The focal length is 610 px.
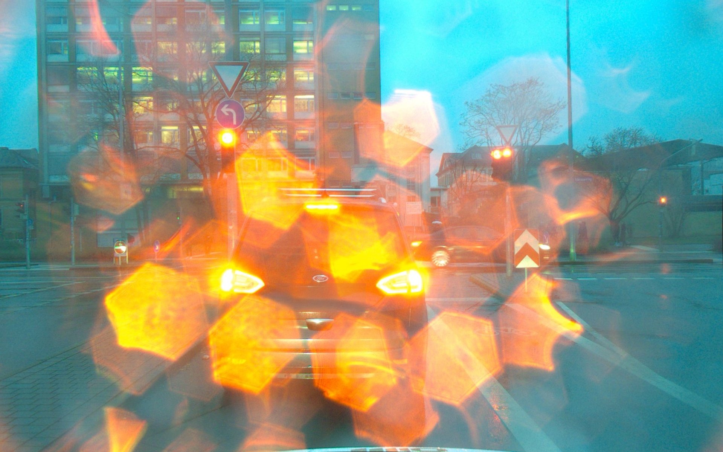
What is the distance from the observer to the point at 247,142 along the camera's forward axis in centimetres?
1266

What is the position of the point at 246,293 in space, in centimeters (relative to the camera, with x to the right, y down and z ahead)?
(-96, 54, 484)

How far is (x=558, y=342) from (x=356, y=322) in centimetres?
851

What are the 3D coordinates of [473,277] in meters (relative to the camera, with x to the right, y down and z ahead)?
(2.19, 1.09, 12.58)

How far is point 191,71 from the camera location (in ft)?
40.3

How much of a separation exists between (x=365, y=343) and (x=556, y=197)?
11782 mm

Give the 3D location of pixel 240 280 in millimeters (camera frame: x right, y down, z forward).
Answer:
(-971, 425, 4652)

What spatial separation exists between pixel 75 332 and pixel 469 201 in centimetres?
2169

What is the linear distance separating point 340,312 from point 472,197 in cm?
835

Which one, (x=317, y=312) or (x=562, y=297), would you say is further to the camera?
(x=562, y=297)

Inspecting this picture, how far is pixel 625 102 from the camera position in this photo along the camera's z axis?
11860 millimetres

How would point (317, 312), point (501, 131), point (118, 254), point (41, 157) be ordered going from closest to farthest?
point (317, 312)
point (501, 131)
point (118, 254)
point (41, 157)

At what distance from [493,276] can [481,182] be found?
6.13 ft

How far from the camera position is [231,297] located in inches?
183

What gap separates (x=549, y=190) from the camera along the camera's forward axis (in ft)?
40.6

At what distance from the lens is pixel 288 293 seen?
183 inches

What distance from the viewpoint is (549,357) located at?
477 inches

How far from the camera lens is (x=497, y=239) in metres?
12.6

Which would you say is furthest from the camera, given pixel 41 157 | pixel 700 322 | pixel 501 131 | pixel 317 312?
pixel 41 157

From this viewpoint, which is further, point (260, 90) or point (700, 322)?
point (260, 90)

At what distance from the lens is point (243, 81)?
12507 millimetres

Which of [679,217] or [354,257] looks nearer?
[354,257]

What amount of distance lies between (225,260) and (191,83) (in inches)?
339
